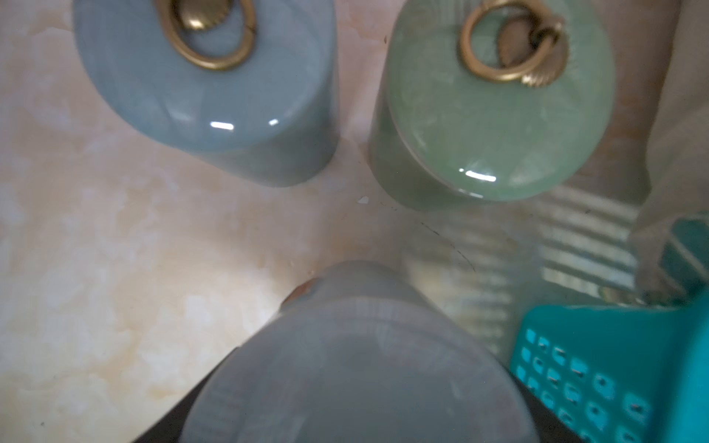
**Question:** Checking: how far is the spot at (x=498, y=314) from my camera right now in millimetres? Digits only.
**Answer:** 162

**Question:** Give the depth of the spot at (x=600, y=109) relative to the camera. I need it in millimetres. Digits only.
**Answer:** 80

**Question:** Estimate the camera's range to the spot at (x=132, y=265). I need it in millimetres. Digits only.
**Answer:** 151

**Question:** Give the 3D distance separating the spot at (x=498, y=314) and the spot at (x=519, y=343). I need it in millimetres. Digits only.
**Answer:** 18

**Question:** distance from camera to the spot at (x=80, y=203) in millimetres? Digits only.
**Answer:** 151

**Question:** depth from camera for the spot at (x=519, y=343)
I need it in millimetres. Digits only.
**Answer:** 154

